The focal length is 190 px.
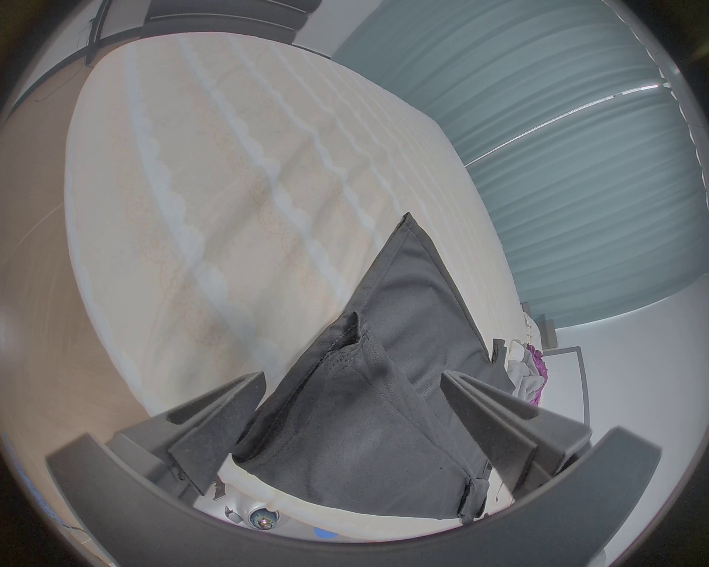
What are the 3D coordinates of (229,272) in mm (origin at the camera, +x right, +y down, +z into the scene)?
(-76, -7, 106)

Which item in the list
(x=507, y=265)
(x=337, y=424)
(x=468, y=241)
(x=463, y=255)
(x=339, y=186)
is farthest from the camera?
(x=507, y=265)

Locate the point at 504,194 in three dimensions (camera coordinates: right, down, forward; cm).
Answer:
(116.0, -68.7, 115.0)

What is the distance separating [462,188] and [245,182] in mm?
798

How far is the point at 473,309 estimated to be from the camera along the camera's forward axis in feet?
1.174

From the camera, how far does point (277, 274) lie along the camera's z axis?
0.126 meters

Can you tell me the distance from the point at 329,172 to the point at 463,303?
0.951ft

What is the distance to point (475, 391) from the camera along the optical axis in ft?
0.216

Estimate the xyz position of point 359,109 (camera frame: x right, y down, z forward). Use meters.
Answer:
(0.010, -0.325, 0.280)

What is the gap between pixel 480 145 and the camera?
1.073 meters

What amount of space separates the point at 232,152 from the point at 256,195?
4.6cm

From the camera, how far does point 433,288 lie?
0.809 feet

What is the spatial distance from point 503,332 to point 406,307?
0.567 metres

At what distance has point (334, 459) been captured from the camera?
10.2cm

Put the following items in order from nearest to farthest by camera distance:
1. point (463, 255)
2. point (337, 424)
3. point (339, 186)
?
point (337, 424), point (339, 186), point (463, 255)

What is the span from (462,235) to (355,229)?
371 mm

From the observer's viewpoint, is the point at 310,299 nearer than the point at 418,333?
Yes

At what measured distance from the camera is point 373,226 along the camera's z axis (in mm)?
206

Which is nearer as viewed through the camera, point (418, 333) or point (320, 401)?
point (320, 401)

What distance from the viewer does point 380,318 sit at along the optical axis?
0.174 m

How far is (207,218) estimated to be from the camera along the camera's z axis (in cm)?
9.9

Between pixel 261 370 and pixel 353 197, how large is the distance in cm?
18.2
